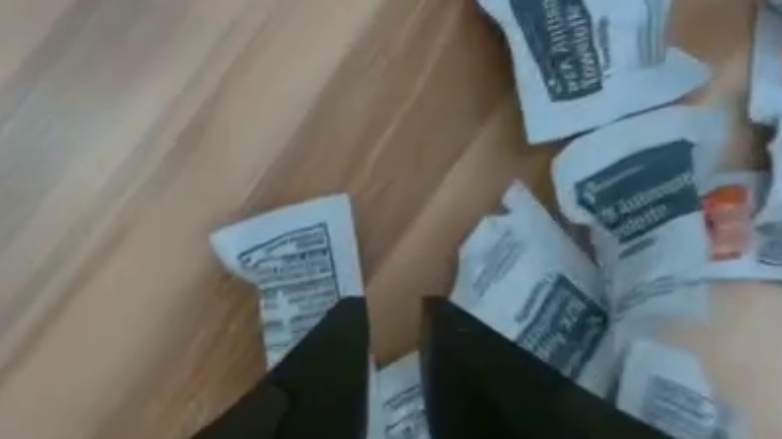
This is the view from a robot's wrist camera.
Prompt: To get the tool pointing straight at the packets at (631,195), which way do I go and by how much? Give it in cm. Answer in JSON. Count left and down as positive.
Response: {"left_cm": -5.9, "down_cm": -0.9}

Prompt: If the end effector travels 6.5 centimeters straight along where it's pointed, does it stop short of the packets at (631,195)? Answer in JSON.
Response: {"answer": false}

